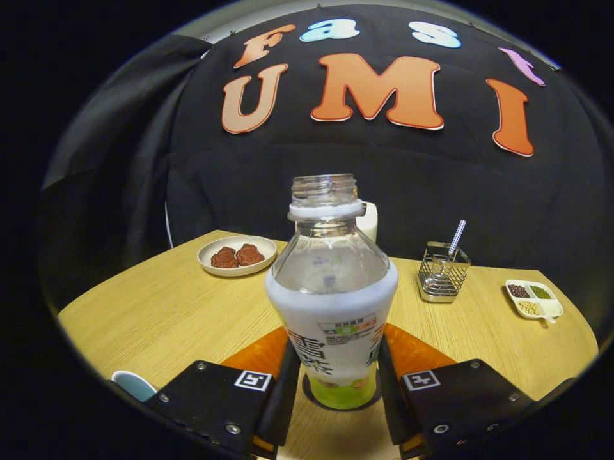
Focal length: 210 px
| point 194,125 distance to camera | 26.1 in |
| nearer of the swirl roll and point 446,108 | can't see any swirl roll |
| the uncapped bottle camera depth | 3.1 in |
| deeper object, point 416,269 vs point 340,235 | point 416,269 |
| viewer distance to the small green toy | not in frame |
